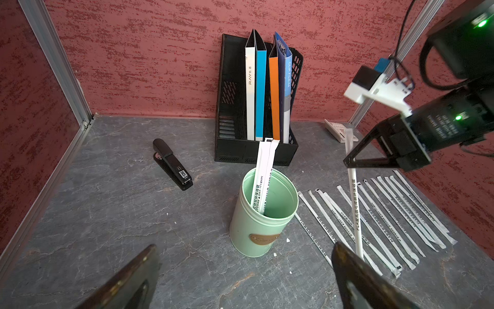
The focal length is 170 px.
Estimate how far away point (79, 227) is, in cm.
34.8
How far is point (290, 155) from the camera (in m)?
0.561
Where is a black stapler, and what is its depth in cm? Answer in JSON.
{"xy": [165, 159], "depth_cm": 44.9}
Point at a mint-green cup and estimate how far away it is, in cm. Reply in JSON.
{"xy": [254, 229], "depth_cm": 30.4}
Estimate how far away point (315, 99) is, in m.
0.795
